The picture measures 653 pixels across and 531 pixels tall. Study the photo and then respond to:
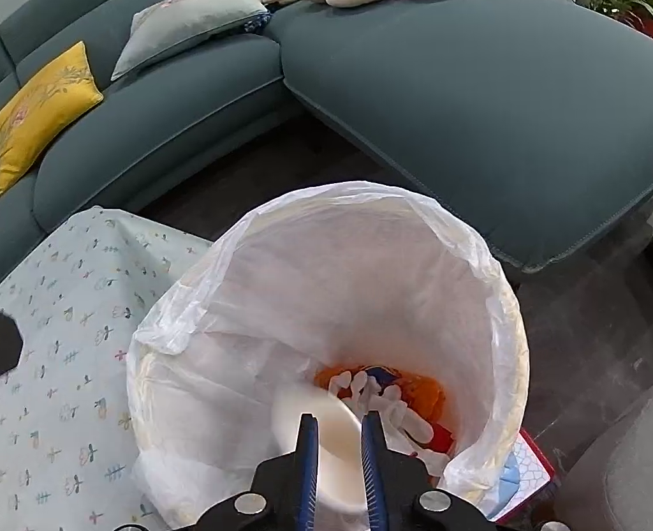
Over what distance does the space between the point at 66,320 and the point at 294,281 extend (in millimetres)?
244

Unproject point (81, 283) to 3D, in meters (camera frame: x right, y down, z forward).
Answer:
(-0.263, 0.010, 0.368)

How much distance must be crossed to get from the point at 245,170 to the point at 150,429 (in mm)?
1061

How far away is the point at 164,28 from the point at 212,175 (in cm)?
51.2

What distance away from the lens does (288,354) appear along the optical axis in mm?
375

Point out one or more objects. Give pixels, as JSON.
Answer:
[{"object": "paper cup", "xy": [328, 443]}]

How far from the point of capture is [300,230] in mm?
305

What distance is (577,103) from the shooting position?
0.423 m

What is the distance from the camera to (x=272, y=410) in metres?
0.369

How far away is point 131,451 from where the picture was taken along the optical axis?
231 mm

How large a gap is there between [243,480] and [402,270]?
0.211 metres

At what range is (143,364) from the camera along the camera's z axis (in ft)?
0.784

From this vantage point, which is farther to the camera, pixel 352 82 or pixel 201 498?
pixel 352 82

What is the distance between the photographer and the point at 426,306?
32.3 cm

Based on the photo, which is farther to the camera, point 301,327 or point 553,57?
point 553,57

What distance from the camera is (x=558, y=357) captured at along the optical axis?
1.991 feet

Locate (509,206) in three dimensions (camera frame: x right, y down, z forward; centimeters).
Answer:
(20.2, -7.2, 40.9)

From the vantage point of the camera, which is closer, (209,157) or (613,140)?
(613,140)
